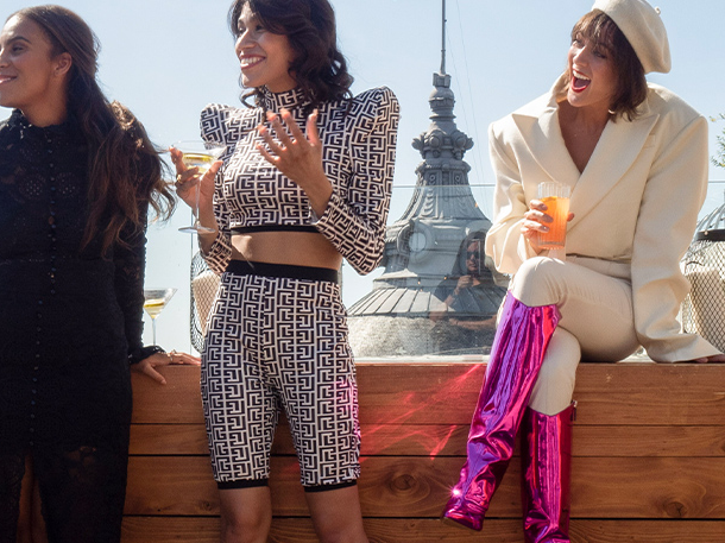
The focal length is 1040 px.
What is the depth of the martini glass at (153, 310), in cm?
347.5
